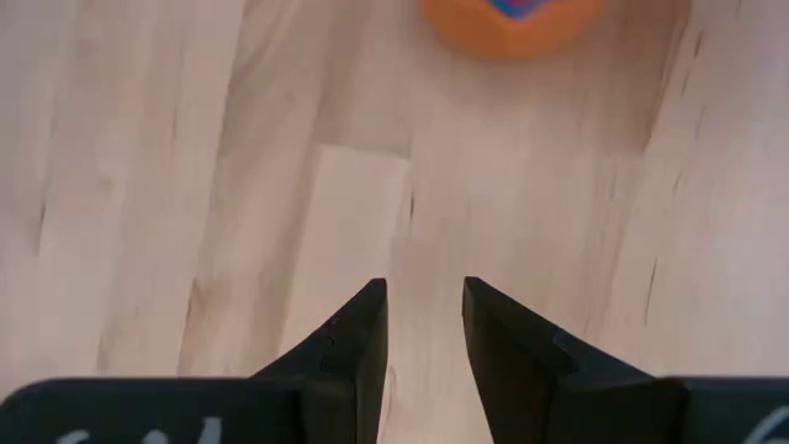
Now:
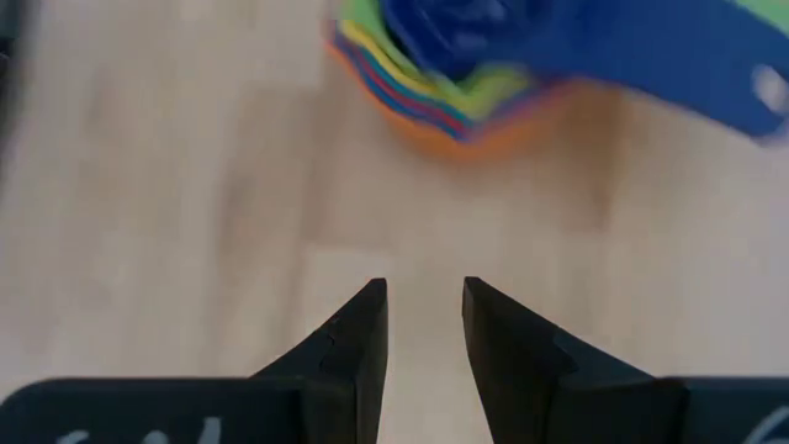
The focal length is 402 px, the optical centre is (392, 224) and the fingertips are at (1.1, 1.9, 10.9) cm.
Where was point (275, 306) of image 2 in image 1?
[281, 215]
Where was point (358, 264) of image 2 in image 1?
[373, 174]
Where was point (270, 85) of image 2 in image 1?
out of view
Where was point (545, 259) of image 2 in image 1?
[575, 190]
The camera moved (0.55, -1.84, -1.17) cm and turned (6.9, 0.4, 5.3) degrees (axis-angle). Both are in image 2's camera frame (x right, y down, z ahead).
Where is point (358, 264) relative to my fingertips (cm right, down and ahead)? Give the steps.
In image 1: (373, 174)
Lens distortion: small
Without the rotation = (373, 174) rotated by (-6.9, -0.4, -5.3) degrees = (368, 225)
Disparity in y = 225 - 264 = -39 px
Pixels from centre = 225 - 224 = 1 px
Depth = (focal length · move down - pixels from centre · move ahead) / disparity = (402 · (-1.84) - 1 · (-1.17)) / (-39) = (-739.68 - (-1.17)) / (-39) = -738.51 / (-39) = 18.9 cm
Right of the camera = (x - centre x) · depth / focal length = (358 - 392) · 18.9 / 402 = -1.6 cm
Down from the camera = (y - centre y) · depth / focal length = (264 - 224) · 18.9 / 402 = 1.9 cm
From the fingertips = (right, down, depth) - fingertips = (-1.6, 1.9, 18.9) - (1.1, 1.9, 10.9) = (-2.7, 0.0, 8.0) cm
Would closing now pinch that exact spot? no
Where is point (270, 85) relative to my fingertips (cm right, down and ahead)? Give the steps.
In image 1: out of view, so can't triangulate
Depth ≈ 20.8 cm
Right of the camera = (x - centre x) · depth / focal length = (270 - 392) · 20.8 / 402 = -6.3 cm
Down from the camera = (y - centre y) · depth / focal length = (85 - 224) · 20.8 / 402 = -7.2 cm
From the fingertips = (right, down, depth) - fingertips = (-6.3, -7.2, 20.8) - (1.1, 1.9, 10.9) = (-7.4, -9.1, 9.9) cm
Would closing now pinch that exact spot? no
